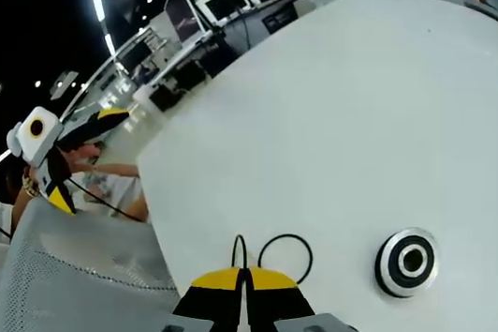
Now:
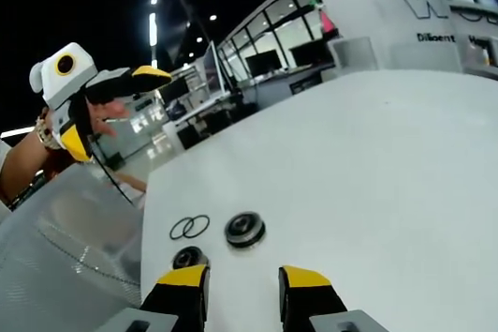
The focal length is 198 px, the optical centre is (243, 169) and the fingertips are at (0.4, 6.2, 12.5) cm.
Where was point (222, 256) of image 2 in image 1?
[388, 320]
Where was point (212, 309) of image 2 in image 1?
out of view
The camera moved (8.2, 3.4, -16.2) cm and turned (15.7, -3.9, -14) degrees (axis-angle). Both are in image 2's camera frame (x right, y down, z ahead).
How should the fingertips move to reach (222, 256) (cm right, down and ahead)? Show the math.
In image 1: (388, 320)
Lens distortion: too large to triangulate
Depth ~ 19.6 cm
Right of the camera ~ -2.3 cm
Down from the camera ~ 9.2 cm
From the fingertips = (right, down, depth) - fingertips = (-2.3, 9.2, 19.6) - (0.4, 6.2, 12.5) = (-2.7, 3.0, 7.1) cm
Between the fingers? no
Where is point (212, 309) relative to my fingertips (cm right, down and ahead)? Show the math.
In image 1: out of view, so can't triangulate
Depth ~ 14.0 cm
Right of the camera ~ -2.7 cm
Down from the camera ~ 12.2 cm
From the fingertips = (right, down, depth) - fingertips = (-2.7, 12.2, 14.0) - (0.4, 6.2, 12.5) = (-3.1, 6.0, 1.5) cm
Between the fingers? no
